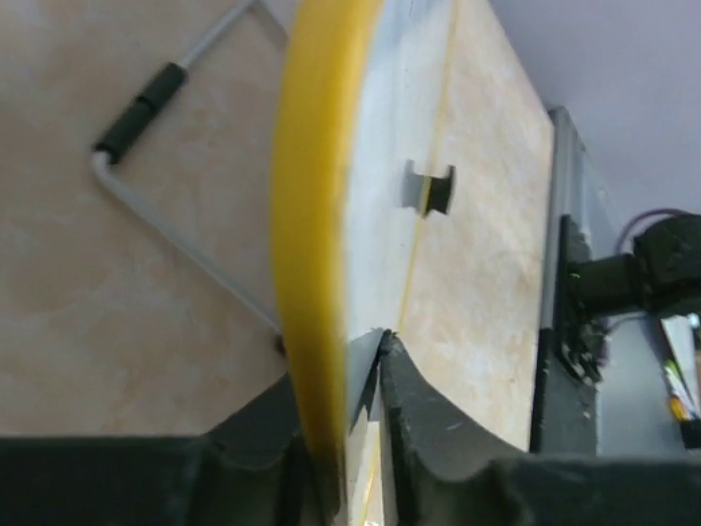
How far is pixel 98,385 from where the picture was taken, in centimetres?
17.1cm.
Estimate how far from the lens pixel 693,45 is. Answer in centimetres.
About 64.2cm from the camera.
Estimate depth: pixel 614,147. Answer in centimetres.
Depth: 77.8cm.
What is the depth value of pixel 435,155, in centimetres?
40.3cm, roughly.
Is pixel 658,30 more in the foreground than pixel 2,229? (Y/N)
N.
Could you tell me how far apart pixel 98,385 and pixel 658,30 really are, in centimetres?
I'd say 72.7cm.
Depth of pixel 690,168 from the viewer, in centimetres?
Its depth is about 77.8cm.
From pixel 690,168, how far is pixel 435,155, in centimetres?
The distance is about 58.1cm.
